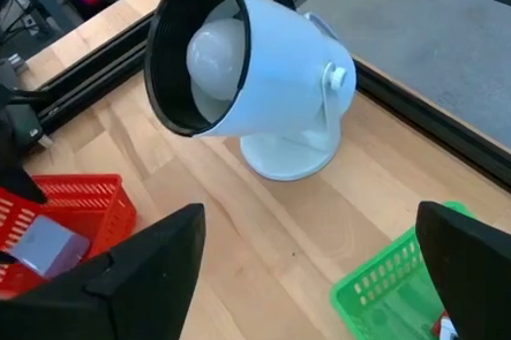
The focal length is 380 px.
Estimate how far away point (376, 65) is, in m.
1.556
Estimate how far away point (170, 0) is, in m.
0.265
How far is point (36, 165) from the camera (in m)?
0.458
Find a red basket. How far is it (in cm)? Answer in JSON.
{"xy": [88, 205], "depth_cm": 39.2}
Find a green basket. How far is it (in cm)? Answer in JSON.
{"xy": [385, 300], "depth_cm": 28.8}
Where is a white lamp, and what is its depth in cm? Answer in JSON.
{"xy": [252, 72], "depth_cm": 22.2}
